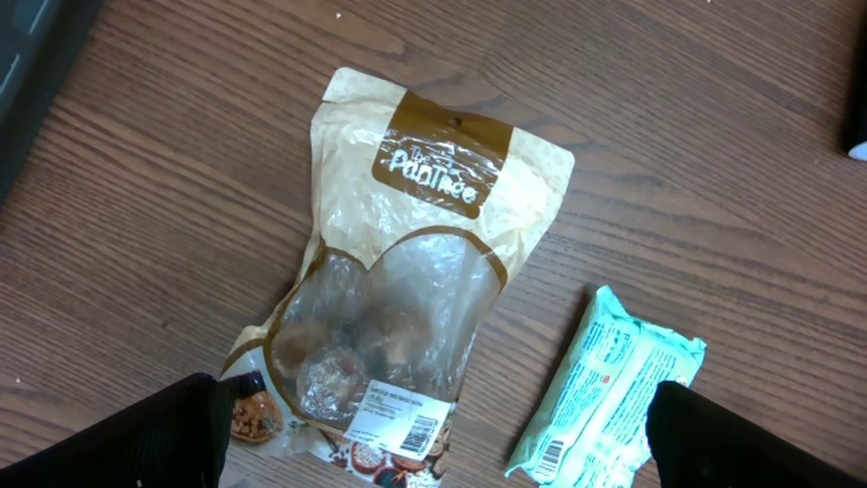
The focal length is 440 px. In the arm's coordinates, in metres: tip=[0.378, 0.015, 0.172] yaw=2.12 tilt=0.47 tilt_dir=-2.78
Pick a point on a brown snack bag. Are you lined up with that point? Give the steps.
Brown snack bag: pixel (440, 183)
Where the gripper would land: (408, 307)
Error right in the image ≈ 0.018 m
Error up in the image ≈ 0.070 m
Image right, in the arm's axes = (cos(yaw), sin(yaw)) = (cos(2.12), sin(2.12)) = (-0.522, 0.853)
Image up, in the arm's axes = (-sin(yaw), cos(yaw)) = (-0.853, -0.522)
Move = error right × image right + error up × image up = 0.018 × (-0.522, 0.853) + 0.070 × (-0.853, -0.522) = (-0.069, -0.021) m
New position = tip + move = (0.378, 0.015) + (-0.069, -0.021) = (0.309, -0.006) m
Distance to move = √((-0.069)² + (-0.021)²) = 0.072 m
Lined up (within 0.02 m)? 0.072 ≥ 0.02, so no
